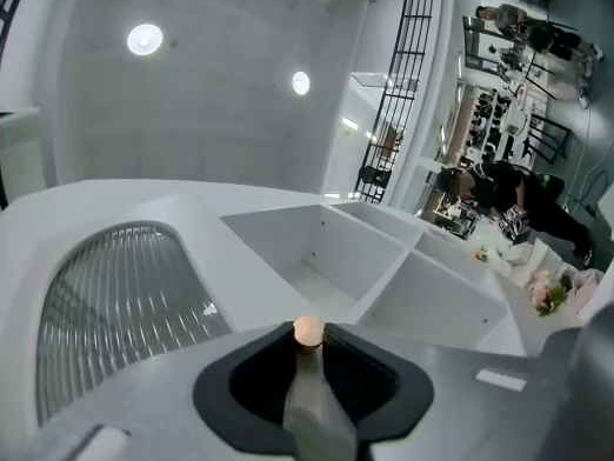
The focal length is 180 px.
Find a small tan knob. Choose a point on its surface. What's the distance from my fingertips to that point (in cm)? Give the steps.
Where the fingertips would meet: pixel (322, 321), depth ≈ 11.0 cm
Small tan knob: pixel (307, 329), depth ≈ 8.8 cm
Ahead = object depth − fingertip depth = 8.8 − 11.0 = -2.2 cm
Right of the fingertips ≈ -0.9 cm
Down from the fingertips ≈ -0.5 cm
Distance = √(ahead² + right² + down²) = √((-2.2)² + (-0.9)² + (-0.5)²) = 2.4 cm
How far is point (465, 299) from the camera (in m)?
0.353
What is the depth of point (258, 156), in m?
4.529
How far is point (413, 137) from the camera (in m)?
3.488
